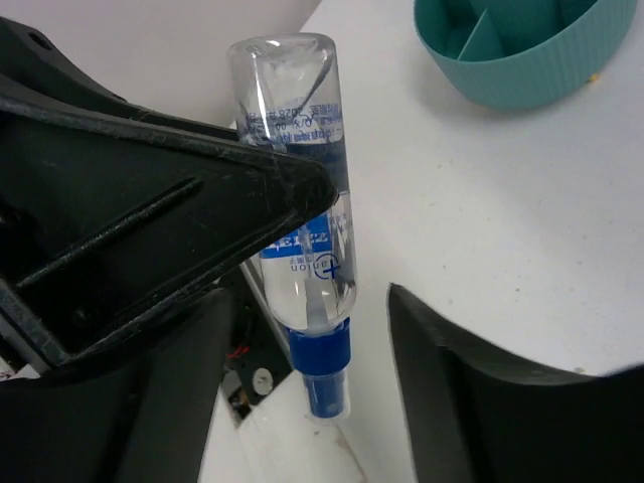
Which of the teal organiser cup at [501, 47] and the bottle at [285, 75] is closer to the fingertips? The bottle
